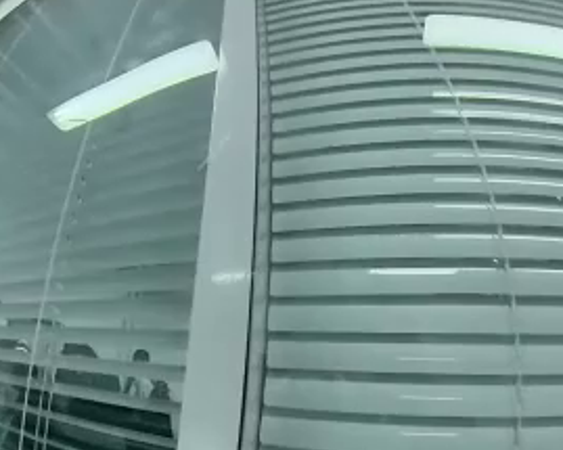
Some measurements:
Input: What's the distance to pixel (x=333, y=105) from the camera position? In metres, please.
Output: Estimated at 0.254 metres.
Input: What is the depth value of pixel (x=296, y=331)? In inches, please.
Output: 6.8 inches from the camera.
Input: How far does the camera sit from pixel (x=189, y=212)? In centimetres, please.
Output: 22.9 centimetres or so.
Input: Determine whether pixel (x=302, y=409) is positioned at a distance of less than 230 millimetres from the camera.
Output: yes
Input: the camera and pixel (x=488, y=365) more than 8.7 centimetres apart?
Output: yes
